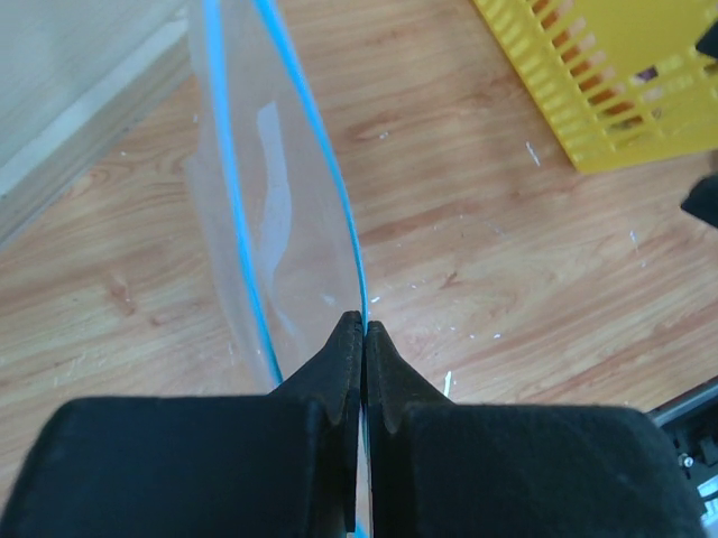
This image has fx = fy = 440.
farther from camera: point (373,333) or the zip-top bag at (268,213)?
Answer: The zip-top bag at (268,213)
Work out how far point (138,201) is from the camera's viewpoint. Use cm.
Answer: ~36cm
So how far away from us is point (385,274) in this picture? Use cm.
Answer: ~40cm
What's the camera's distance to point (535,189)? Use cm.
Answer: ~44cm
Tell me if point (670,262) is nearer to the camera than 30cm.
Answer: No
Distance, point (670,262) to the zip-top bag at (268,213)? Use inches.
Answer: ~17in
